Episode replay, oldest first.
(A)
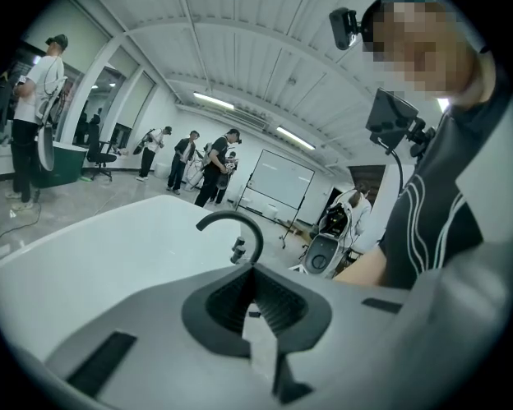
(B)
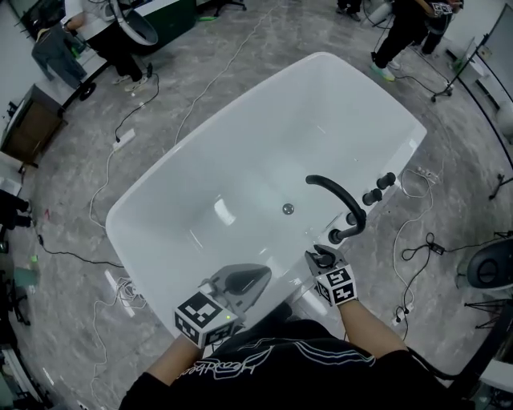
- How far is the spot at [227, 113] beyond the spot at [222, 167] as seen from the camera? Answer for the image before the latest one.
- 1.15 m.
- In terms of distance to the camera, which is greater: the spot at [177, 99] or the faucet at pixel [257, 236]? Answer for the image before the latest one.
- The spot at [177, 99].
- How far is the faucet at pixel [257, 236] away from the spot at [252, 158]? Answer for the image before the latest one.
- 3.88 m.
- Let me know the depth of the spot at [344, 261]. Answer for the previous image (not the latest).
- 2.07 m.
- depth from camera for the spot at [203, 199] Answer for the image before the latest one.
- 1.97 m.
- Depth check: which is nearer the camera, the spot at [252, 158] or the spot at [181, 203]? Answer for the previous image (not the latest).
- The spot at [181, 203].
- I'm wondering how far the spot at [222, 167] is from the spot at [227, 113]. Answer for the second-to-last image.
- 2.34 m.
